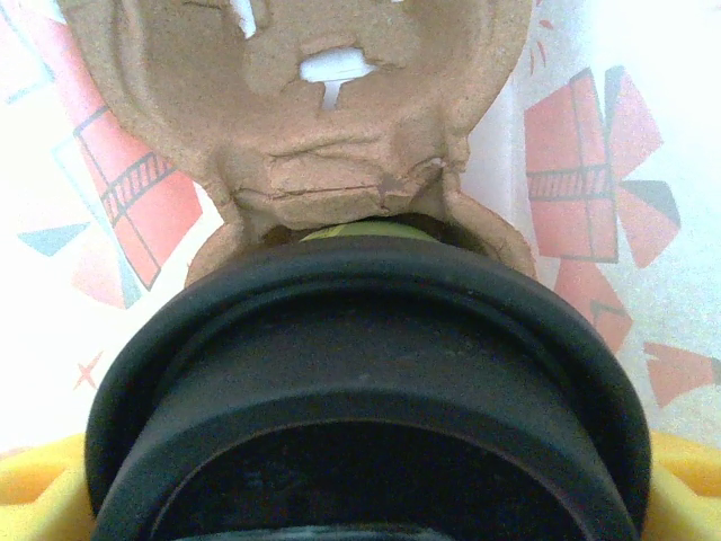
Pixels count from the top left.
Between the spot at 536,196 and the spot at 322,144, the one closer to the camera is the spot at 322,144.
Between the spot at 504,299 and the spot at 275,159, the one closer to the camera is the spot at 504,299.
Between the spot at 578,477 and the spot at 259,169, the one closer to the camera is the spot at 578,477.
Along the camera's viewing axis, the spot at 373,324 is 60 mm out.
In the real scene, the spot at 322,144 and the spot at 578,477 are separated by 95 mm, point to point.
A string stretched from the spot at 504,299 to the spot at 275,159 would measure 76 mm.
